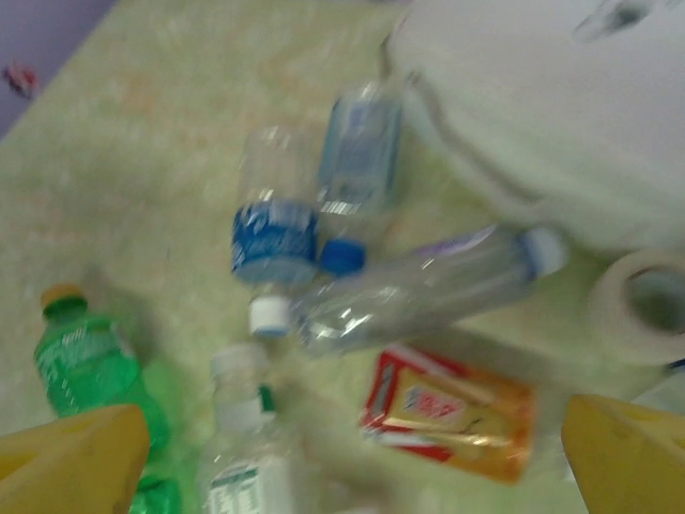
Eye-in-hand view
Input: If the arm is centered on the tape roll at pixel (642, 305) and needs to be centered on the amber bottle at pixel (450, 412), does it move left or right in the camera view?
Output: Left
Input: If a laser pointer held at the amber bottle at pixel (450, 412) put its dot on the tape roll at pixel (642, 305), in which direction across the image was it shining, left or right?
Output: Right
